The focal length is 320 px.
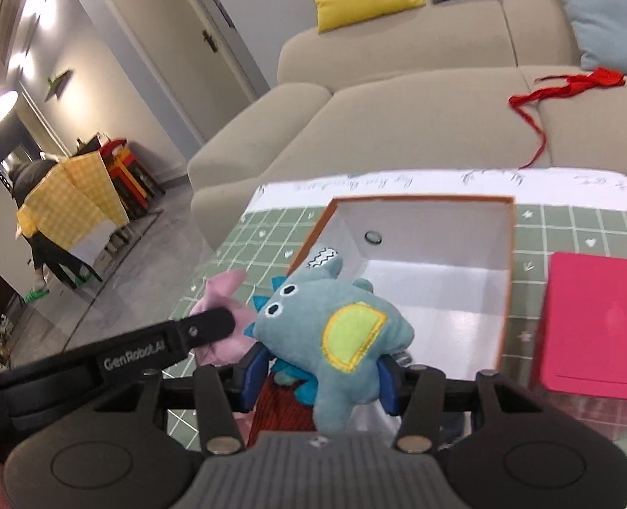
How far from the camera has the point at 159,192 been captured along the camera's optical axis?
2663mm

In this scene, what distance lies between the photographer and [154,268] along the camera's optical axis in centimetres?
177.5

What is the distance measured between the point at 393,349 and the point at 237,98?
3126 mm

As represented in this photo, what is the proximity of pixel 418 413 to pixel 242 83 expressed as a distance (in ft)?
10.600

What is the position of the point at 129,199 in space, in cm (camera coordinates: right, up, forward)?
(-157.1, 49.0, 244.0)

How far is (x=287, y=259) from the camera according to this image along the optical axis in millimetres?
540

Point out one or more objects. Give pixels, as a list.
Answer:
- open box [505, 278]

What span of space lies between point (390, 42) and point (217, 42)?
7.244 ft

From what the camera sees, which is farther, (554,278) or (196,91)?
(196,91)

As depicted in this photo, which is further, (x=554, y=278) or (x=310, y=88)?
(x=310, y=88)

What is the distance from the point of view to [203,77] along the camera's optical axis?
2422 mm

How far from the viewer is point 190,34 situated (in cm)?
222.0

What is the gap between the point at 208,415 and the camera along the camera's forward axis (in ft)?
0.212

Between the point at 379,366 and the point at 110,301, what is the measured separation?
7.163ft

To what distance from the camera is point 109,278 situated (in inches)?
80.81

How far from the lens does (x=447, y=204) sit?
31.5 centimetres

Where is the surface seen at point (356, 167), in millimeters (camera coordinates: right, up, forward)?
(91, 186, 670)

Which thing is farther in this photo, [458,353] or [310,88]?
[310,88]
